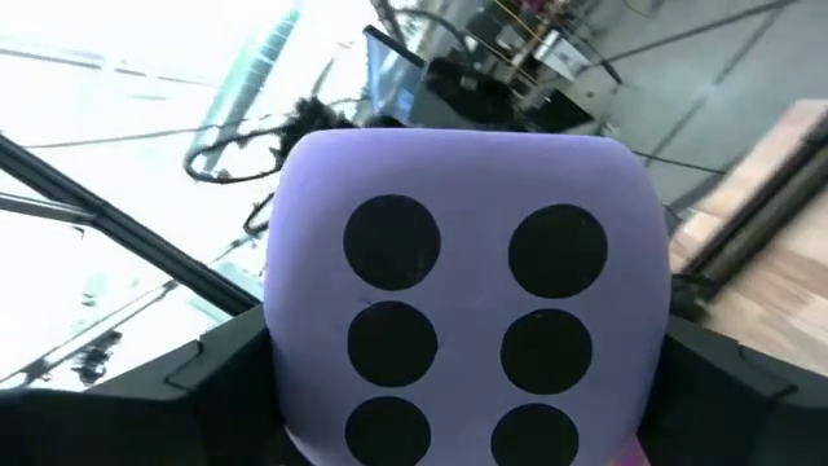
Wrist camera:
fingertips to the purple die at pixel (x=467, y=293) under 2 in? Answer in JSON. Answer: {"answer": true}
